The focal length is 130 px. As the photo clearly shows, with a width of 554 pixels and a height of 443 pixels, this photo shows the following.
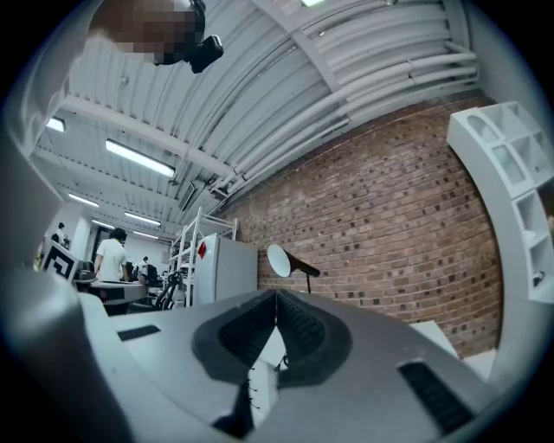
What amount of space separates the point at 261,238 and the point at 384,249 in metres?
1.271

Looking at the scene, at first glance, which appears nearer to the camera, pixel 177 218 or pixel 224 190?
pixel 224 190

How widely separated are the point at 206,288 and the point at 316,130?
1902 millimetres

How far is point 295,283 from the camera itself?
1.143m

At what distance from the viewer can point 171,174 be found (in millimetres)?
1583

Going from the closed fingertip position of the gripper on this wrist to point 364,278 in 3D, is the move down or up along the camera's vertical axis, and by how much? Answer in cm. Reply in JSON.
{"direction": "down", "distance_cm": 33.7}

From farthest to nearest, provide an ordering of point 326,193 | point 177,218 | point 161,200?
point 177,218 → point 161,200 → point 326,193

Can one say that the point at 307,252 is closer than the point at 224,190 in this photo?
Yes

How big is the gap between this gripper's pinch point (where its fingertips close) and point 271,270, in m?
1.346

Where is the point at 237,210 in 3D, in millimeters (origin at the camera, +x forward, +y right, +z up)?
(2227, -704, 221)

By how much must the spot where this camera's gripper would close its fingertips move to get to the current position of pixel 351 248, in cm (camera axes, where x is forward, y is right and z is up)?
(80.8, 56.7, -14.2)

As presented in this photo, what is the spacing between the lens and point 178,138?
1.430 meters

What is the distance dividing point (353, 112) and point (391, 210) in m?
1.053

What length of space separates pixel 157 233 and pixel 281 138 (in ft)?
18.493

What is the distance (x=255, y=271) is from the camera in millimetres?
1392

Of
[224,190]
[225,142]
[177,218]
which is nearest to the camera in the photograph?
[225,142]

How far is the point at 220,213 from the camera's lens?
8.979 feet

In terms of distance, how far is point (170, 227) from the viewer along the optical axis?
13.248ft

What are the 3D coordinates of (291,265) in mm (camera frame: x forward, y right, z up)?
(526, 56, -174)

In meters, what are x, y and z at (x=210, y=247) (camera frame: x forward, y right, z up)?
(1.135, -0.627, -0.230)

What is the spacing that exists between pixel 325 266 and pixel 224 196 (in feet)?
6.734

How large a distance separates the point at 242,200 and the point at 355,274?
1957mm

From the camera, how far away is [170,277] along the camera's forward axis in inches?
55.83

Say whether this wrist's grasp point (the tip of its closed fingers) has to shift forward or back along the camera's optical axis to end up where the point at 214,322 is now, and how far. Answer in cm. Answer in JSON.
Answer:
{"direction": "back", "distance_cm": 5.3}

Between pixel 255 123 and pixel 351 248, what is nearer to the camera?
pixel 351 248

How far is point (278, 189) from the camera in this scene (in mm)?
1662

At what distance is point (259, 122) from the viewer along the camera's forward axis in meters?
1.425
